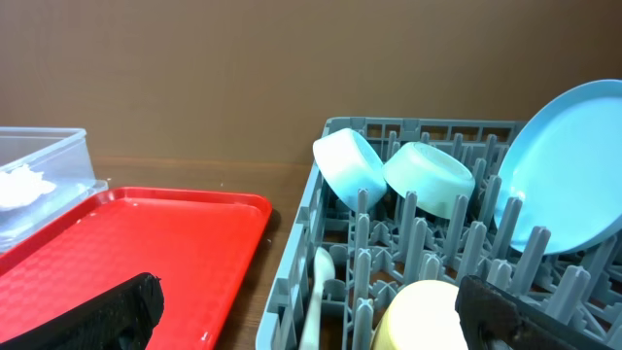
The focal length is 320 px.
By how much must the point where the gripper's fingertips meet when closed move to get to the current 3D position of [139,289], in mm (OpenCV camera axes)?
(-45, -4, -12)

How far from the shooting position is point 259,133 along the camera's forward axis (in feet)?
2.06

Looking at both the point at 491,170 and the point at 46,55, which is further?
the point at 46,55

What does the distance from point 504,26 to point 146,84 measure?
0.64 m

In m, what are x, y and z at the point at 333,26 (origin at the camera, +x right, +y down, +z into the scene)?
(0.043, -0.246, 0.524)

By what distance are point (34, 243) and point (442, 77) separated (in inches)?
25.63

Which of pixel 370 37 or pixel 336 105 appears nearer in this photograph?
pixel 370 37

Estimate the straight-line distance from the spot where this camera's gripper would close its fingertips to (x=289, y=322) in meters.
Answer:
0.15

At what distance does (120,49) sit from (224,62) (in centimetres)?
20.2

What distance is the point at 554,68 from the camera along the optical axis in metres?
0.51

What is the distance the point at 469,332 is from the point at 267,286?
28.3 centimetres

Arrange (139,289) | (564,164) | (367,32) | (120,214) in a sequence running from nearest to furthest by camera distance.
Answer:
1. (139,289)
2. (564,164)
3. (120,214)
4. (367,32)

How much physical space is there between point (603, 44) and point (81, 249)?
815 mm

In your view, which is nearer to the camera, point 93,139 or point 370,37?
point 370,37

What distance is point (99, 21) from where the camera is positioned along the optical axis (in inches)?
22.35

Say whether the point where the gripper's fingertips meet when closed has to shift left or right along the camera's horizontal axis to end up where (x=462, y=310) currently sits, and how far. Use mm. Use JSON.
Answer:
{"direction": "right", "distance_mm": 46}

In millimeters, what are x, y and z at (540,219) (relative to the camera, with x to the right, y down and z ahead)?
(253, 49, 338)

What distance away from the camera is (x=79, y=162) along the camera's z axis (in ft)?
1.66

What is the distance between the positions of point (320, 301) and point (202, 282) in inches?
5.54

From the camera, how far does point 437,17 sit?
1.638ft

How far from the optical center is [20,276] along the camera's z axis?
35.8 cm

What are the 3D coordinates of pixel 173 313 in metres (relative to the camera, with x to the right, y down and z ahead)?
(-0.133, 0.138, 0.310)

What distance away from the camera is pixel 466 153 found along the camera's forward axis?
52.3 cm

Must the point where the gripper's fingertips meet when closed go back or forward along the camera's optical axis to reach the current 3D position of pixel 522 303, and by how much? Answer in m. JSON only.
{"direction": "back", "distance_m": 0.023}

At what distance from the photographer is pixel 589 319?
281 mm

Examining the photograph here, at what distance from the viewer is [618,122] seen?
29.7 centimetres

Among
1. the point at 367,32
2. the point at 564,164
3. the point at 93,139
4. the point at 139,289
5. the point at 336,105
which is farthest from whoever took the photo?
the point at 93,139
